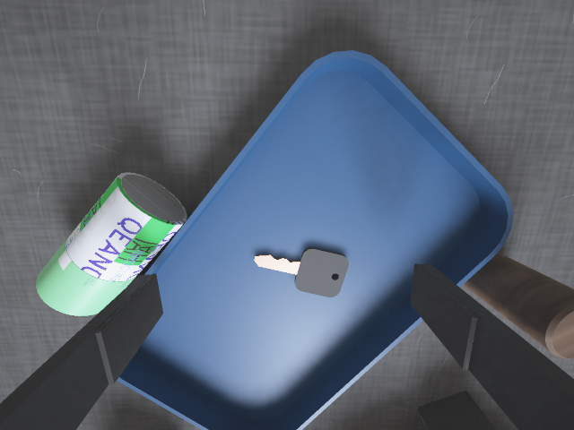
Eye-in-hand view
The tray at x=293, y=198 sideways from the fingers: how far? Answer in m.
Right 0.004 meters.
Tell me the gap between the fingertips and the cylinder. Answer in m.
0.100 meters.
Gripper-to-battery alignment offset, please. Answer in m.
Left 0.070 meters, then up 0.020 meters.
For alignment with the key, would you move the gripper left or right?
Right.
Shift the hand to face the spot at x=561, y=36: how much over and up or down? Answer in m.
Right 0.125 meters, then up 0.107 meters.
